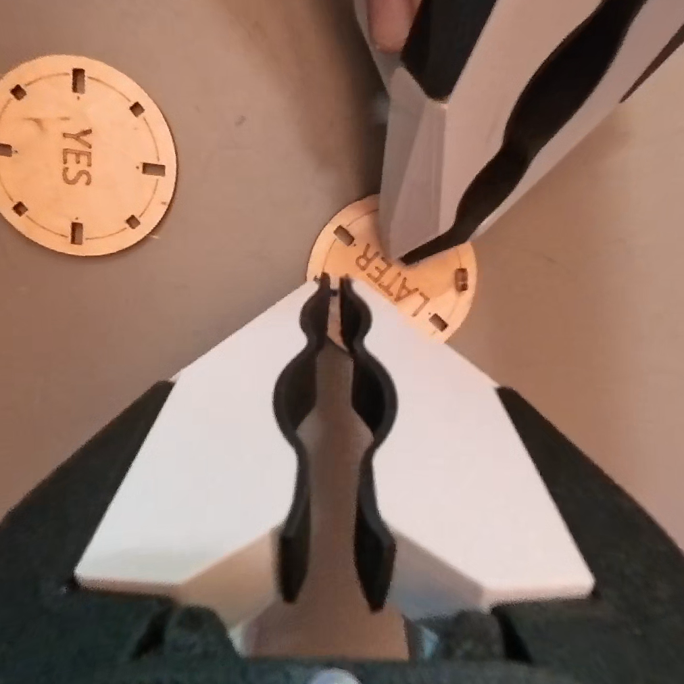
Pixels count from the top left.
I'm trying to tell which is farther from the camera, the point at [434, 126] or the point at [66, 336].
the point at [66, 336]
What's the camera depth reading for the disc at [451, 277] (mm)?
roughly 169 millimetres
closest to cam between the point at [348, 586] and the point at [151, 484]?
the point at [151, 484]
What is the depth value of the point at [641, 146] (mm)?
roughly 166 millimetres
Judge whether the point at [90, 604] lies more than 90 millimetres away from the camera. (Y/N)
N
Checking: how far is the point at [351, 437] from my camera right now (mm)?
roughly 183 millimetres
Estimate the distance that separates the disc at [451, 277] and the point at [66, 336]. Give it in mm.
roughly 119 millimetres
